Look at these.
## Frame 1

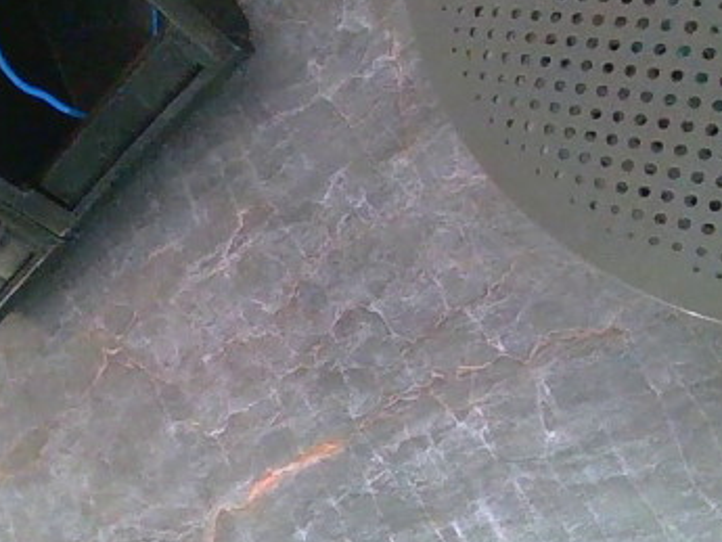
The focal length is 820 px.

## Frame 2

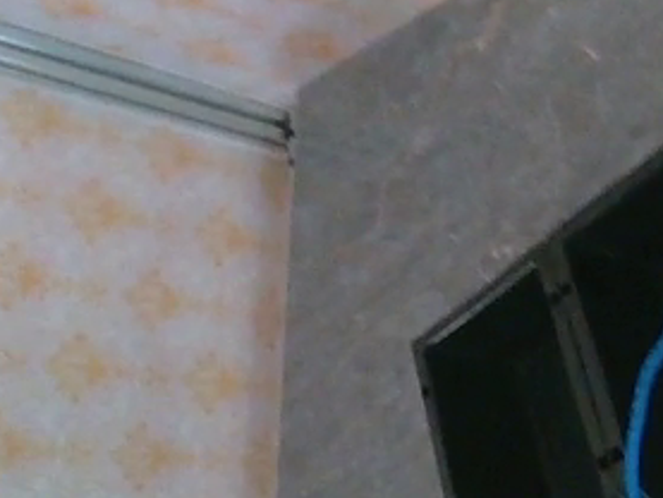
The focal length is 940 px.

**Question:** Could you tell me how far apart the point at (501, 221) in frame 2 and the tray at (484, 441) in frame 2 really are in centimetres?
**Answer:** roughly 16.3 cm

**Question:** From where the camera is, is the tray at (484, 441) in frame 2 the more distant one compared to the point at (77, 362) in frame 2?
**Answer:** no

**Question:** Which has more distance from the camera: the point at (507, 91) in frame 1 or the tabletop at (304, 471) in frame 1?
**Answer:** Looks like the tabletop at (304, 471) in frame 1.

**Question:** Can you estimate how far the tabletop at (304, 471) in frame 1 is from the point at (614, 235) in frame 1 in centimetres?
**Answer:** About 17.4 cm, straight-line.

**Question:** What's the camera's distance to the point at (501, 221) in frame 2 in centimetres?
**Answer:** It's roughly 63.2 cm from the lens.

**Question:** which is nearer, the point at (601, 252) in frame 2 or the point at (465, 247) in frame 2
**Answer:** The point at (601, 252) in frame 2 is closest.

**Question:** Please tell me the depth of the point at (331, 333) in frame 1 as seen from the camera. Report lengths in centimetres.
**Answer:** That's 30.1 cm.

